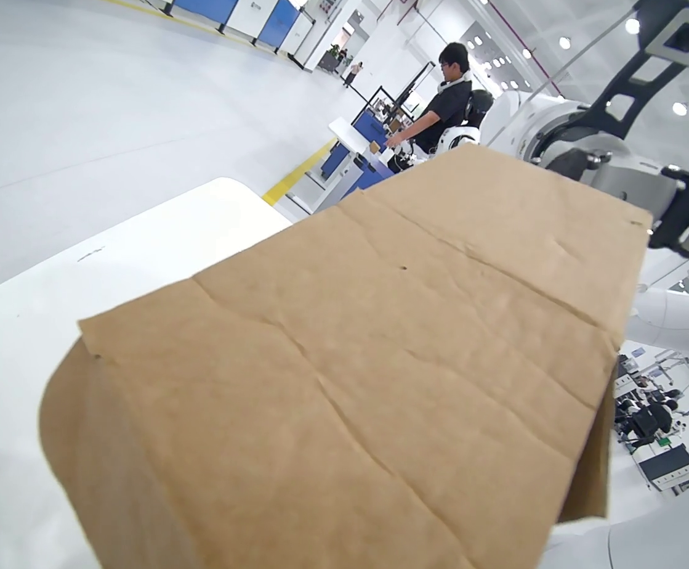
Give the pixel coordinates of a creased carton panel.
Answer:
(358, 373)

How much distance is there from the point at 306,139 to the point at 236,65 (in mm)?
1423

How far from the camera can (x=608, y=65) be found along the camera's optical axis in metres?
4.88

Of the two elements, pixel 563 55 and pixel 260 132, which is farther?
pixel 563 55

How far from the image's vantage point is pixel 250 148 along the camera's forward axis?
2454 mm

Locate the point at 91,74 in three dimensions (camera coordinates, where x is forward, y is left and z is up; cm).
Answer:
(163.0, 153.6, 126.9)

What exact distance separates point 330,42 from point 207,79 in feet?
13.70

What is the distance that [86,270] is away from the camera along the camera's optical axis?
0.30m

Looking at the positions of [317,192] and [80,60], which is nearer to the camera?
[80,60]

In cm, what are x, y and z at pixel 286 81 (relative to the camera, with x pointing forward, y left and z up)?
(484.3, 100.0, 346.6)

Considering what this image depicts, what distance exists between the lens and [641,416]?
4628 millimetres

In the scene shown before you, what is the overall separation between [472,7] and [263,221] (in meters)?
7.65

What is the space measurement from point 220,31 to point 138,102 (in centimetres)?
365.4

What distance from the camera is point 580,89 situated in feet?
18.18

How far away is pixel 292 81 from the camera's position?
16.924ft

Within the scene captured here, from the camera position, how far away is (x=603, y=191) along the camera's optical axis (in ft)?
0.55

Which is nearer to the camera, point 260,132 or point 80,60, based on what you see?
point 80,60

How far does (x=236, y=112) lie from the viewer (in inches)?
107.45
